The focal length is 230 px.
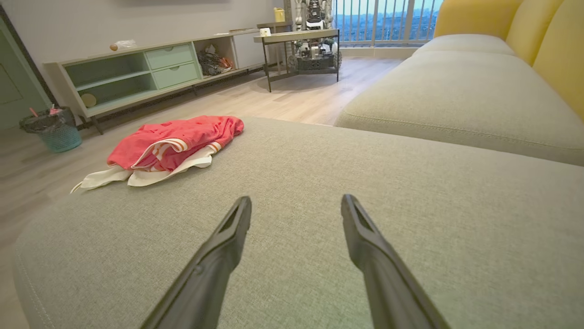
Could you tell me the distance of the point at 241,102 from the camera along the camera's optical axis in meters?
2.000

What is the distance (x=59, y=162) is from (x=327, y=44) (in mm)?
2849

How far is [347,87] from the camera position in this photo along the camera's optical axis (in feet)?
6.950

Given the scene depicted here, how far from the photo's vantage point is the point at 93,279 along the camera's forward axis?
0.217 m

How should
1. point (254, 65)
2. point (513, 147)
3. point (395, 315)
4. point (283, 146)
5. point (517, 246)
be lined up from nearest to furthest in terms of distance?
point (395, 315), point (517, 246), point (283, 146), point (513, 147), point (254, 65)

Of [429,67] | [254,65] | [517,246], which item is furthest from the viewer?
[254,65]

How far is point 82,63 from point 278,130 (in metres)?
2.028

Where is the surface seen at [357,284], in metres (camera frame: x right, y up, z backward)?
(0.049, -0.092, -0.172)

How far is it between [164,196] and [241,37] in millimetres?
2544

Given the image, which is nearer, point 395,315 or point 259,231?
point 395,315

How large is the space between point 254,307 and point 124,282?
13.4cm

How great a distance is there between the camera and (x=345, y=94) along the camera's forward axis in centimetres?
192.2

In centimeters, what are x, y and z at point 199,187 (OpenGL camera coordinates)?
(-12.2, -3.1, -30.2)

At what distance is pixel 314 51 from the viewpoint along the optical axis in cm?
279.7

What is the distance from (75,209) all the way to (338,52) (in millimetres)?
2382

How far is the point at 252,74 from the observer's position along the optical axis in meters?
3.008

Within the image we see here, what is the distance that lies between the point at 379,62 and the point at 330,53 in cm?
70.5

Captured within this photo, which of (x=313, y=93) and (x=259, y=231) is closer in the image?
(x=259, y=231)

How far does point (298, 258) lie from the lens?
0.646 ft

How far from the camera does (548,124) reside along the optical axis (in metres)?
0.450

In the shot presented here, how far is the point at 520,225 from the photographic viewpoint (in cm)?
19.7

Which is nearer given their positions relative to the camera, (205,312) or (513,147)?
(205,312)

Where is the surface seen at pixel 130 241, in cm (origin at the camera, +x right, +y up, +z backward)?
(-17.6, -8.4, -24.4)
